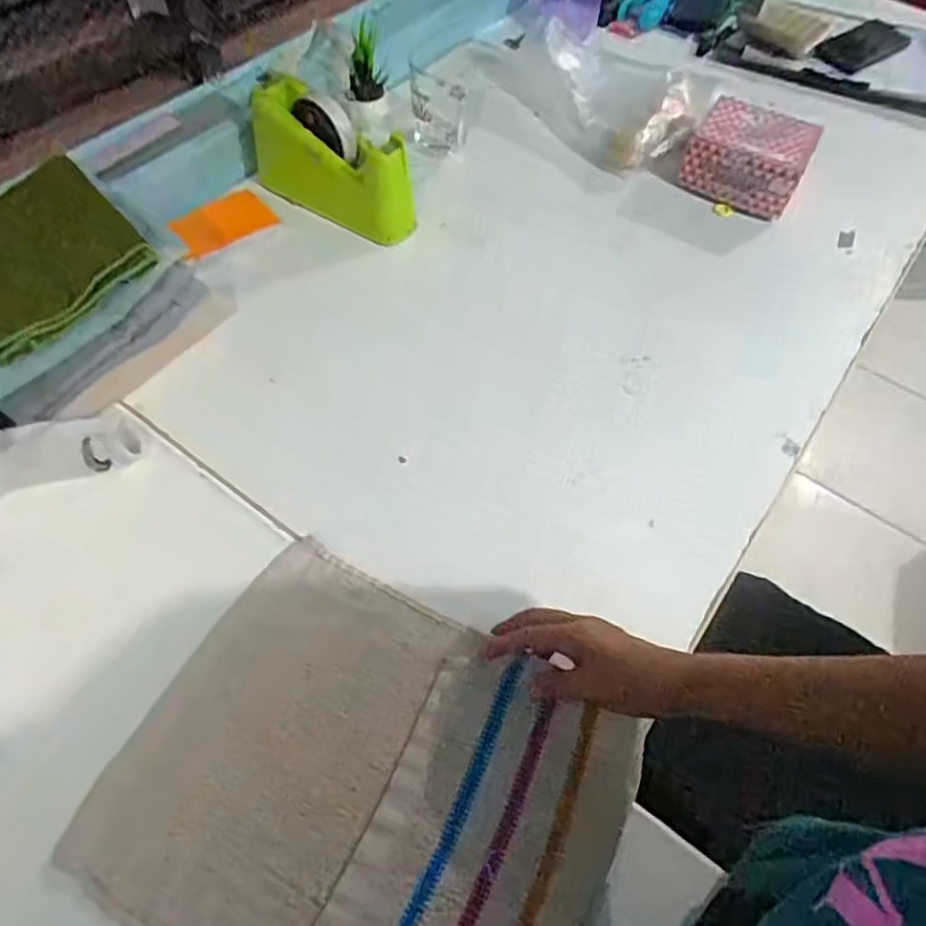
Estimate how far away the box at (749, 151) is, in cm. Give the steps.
Endpoints: (692, 133), (801, 177)
True size ~ 14.4 cm
Apparent size = sqrt((801 - 692)**2 + (177 - 133)**2) = 118 px
Focal length ~ 680 px
Depth = focal length * true size / apparent size = 680 * 14.4 / 118 = 83.0 cm
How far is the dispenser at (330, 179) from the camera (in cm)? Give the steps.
Endpoints: (250, 117), (415, 207)
True size ~ 20.4 cm
Apparent size = sqrt((415 - 250)**2 + (207 - 117)**2) = 188 px
Depth = focal length * true size / apparent size = 680 * 20.4 / 188 = 73.8 cm
